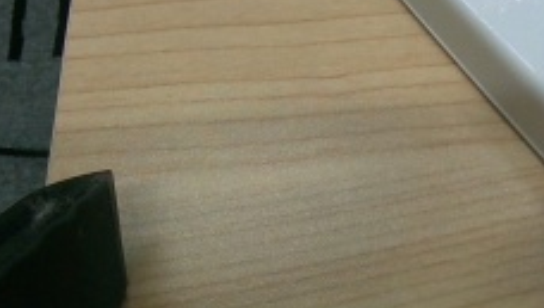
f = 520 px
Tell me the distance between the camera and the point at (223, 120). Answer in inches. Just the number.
4.6
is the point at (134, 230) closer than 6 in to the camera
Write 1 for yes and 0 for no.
1
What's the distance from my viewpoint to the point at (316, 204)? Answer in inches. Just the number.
4.1
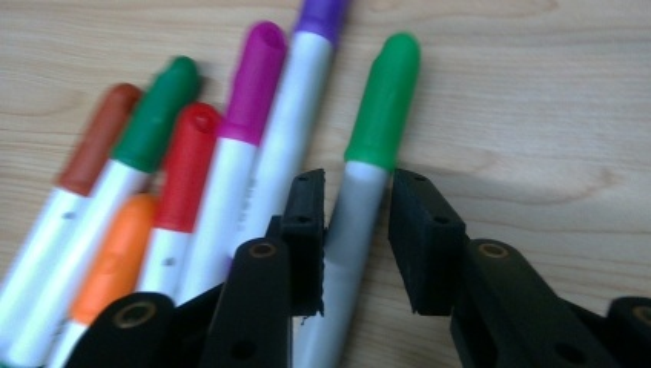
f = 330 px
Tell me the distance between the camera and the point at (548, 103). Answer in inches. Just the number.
4.3
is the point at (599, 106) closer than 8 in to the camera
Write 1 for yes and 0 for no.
1
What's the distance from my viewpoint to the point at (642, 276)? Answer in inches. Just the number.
3.7
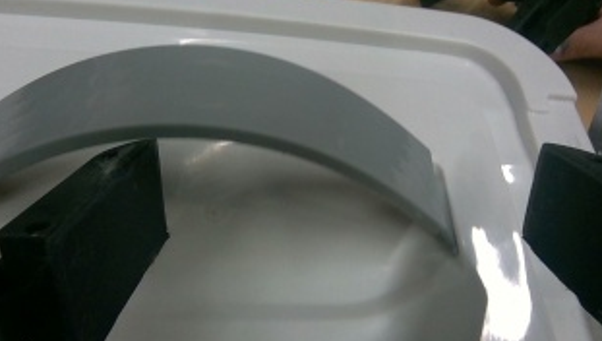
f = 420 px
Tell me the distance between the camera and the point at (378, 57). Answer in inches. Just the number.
6.6
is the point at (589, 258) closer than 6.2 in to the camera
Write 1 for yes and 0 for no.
1
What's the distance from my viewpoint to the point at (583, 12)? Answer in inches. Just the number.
10.7
